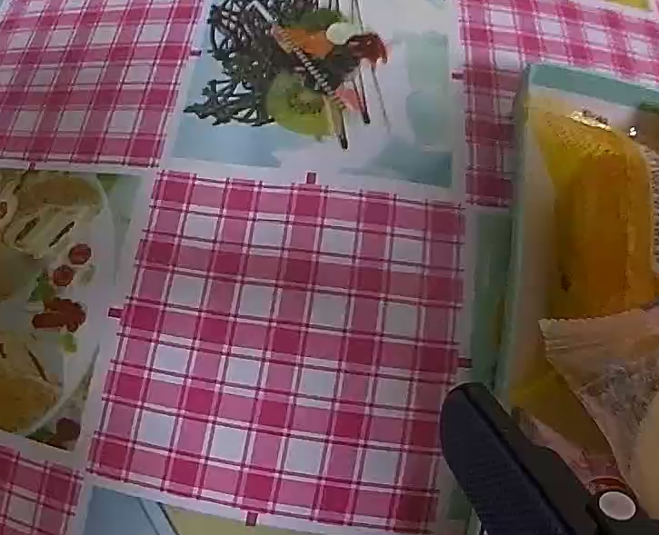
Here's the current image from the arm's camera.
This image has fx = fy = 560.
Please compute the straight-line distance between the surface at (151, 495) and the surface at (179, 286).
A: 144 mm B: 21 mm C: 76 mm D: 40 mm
C

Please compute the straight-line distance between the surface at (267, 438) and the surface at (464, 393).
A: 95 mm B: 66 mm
A

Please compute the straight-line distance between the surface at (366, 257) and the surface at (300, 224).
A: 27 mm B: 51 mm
A

